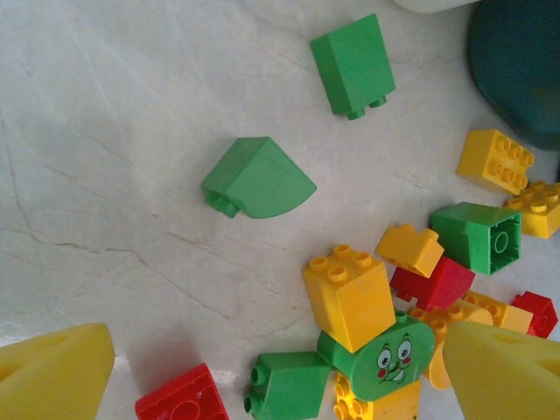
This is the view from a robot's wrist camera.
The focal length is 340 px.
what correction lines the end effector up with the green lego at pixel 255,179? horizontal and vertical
0.8 cm left; 2.5 cm up
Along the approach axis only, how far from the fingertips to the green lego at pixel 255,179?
5.6 cm
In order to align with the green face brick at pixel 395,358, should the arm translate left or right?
right
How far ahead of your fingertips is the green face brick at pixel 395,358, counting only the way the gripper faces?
6.6 cm
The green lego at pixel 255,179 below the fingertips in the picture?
no
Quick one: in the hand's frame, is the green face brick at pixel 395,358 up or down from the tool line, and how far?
8.3 cm down
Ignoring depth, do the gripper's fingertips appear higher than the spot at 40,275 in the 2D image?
no
